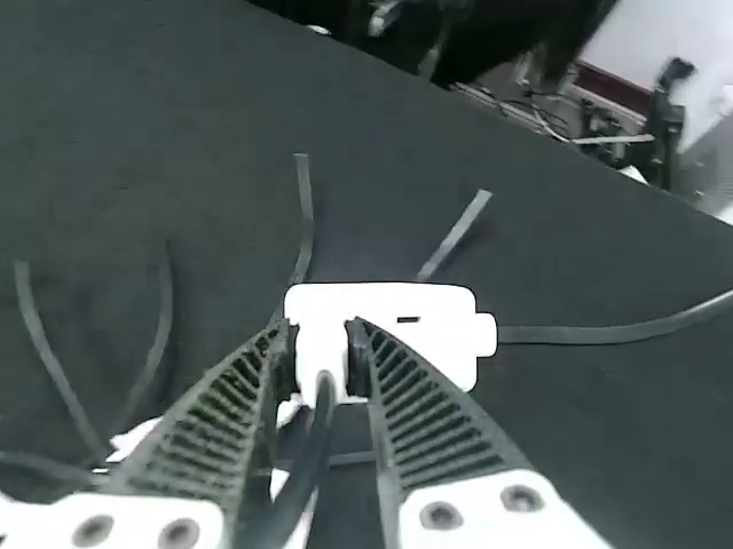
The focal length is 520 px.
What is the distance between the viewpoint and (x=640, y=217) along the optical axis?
1.039 ft

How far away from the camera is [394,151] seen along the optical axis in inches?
11.92

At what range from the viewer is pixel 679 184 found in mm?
1191

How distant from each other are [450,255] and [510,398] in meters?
0.077

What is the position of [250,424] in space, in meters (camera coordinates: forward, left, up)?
(0.095, 0.020, -0.029)

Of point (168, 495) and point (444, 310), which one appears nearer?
point (168, 495)

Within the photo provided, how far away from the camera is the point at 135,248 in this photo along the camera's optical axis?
23.9cm

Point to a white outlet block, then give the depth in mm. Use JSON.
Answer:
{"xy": [407, 326], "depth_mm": 135}

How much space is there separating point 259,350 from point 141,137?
0.196m

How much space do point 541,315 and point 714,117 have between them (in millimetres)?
1199

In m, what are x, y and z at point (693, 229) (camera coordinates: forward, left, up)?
(0.321, -0.205, 0.023)

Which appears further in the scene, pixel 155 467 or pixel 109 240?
pixel 109 240

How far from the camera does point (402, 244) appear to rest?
0.886ft

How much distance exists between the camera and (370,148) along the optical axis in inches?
11.83

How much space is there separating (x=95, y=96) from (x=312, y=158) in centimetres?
11.9

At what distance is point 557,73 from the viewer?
1.428 m

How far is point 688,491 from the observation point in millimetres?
234

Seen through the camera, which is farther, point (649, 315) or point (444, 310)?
point (649, 315)
